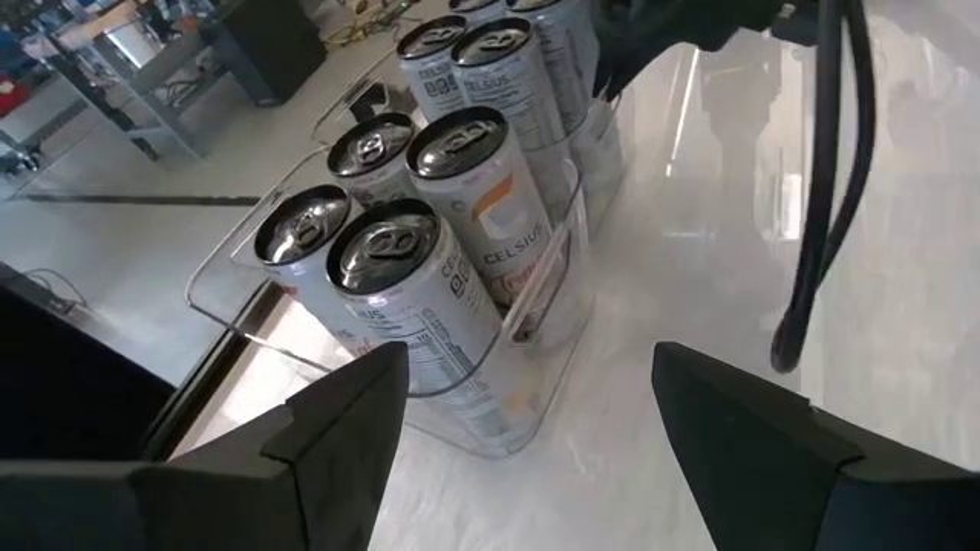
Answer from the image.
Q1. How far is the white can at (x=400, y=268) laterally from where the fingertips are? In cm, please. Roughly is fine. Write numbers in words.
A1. Left five centimetres.

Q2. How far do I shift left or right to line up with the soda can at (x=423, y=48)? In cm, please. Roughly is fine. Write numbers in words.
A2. Left six centimetres.

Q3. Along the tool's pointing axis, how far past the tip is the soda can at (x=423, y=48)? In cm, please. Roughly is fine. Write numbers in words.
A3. Twenty-five centimetres.

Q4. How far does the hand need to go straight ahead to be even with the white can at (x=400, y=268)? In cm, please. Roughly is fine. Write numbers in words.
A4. Ten centimetres.

